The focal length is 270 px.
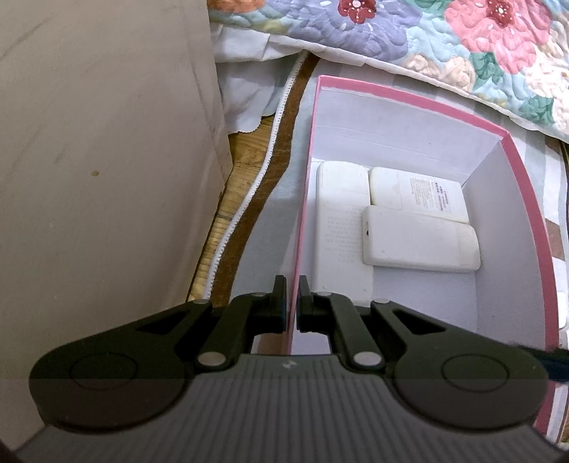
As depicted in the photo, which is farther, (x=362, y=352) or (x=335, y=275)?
(x=335, y=275)

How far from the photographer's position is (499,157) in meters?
0.20

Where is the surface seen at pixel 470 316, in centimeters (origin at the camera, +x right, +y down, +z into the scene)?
(19.4, 9.8, 21.7)

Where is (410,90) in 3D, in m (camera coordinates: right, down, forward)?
(0.151, -0.160, 0.270)

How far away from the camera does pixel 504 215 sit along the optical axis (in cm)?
20.2

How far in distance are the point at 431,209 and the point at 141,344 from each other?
28.0cm

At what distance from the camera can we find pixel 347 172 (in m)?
0.26

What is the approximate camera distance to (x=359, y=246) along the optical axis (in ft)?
0.76

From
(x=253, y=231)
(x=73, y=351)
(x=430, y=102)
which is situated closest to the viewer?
(x=73, y=351)

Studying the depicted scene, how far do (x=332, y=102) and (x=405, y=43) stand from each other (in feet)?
0.35

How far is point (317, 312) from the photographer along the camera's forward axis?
0.10 metres

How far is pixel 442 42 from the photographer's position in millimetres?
200

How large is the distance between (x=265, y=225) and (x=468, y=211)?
237 mm

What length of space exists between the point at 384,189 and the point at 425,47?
16.5 centimetres

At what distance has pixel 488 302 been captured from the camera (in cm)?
20.7

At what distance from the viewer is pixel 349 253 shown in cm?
23.0

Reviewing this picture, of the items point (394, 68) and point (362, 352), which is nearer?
point (362, 352)

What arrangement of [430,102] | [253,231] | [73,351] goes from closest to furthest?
[73,351] < [430,102] < [253,231]

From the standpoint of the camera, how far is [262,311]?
9.3 cm

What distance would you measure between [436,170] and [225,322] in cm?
28.0

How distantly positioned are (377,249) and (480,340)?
0.17 metres

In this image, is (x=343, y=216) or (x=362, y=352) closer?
(x=362, y=352)

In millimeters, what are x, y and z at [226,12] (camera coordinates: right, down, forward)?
(-47, -166, 158)
